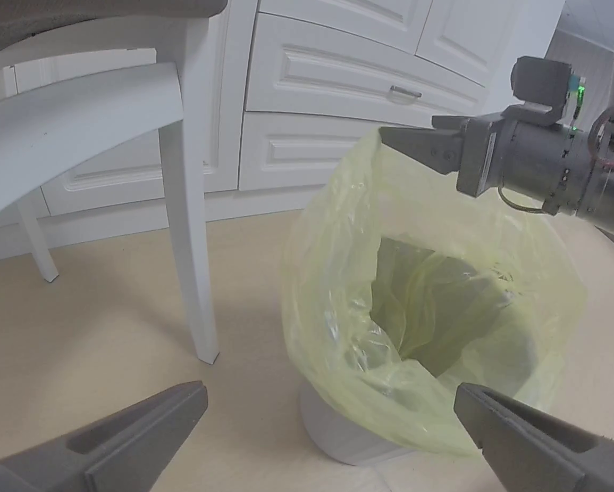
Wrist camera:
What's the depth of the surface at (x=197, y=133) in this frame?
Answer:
191 mm
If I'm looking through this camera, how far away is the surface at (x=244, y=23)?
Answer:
392 mm
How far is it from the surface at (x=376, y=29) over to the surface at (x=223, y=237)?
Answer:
569 mm
